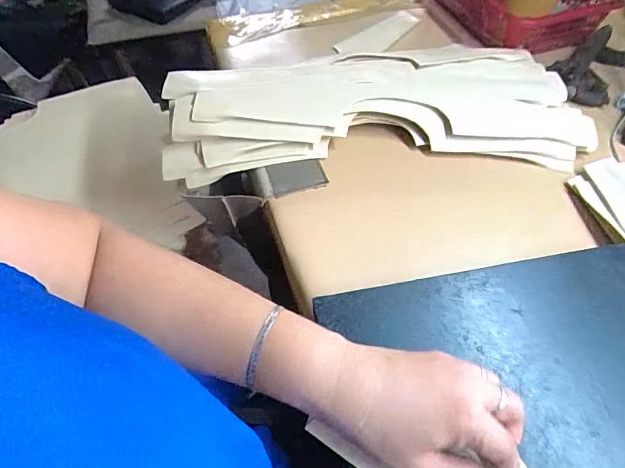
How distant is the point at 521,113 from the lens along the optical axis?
489 millimetres

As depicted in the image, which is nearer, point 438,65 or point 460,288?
point 460,288

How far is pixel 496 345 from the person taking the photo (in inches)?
12.90

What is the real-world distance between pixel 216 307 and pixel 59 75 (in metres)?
1.301

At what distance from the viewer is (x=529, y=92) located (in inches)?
19.90

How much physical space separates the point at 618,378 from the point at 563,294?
72mm

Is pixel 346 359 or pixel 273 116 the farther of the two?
pixel 273 116

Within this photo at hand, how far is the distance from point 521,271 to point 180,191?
0.363 m

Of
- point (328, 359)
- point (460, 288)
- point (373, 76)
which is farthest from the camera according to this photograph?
point (373, 76)

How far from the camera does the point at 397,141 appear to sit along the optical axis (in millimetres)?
491

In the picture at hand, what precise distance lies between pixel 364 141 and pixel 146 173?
362mm

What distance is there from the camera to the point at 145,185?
63.9 cm

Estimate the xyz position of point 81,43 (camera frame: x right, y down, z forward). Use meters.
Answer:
(-0.703, -0.581, 1.269)

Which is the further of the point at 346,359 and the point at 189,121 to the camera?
the point at 189,121

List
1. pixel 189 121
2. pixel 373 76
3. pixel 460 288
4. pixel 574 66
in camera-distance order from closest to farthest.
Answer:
pixel 460 288, pixel 189 121, pixel 373 76, pixel 574 66

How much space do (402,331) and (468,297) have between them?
0.216 ft

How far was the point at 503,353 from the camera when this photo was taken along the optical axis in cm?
32.4

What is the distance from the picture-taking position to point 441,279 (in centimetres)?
36.2

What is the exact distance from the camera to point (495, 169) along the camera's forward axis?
471 millimetres

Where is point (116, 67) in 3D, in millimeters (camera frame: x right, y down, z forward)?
(-609, -516, 1291)

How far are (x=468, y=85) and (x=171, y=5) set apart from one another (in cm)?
105.2

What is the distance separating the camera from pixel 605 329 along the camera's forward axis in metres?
0.331

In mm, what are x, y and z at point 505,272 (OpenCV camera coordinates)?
(169, 34, 364)
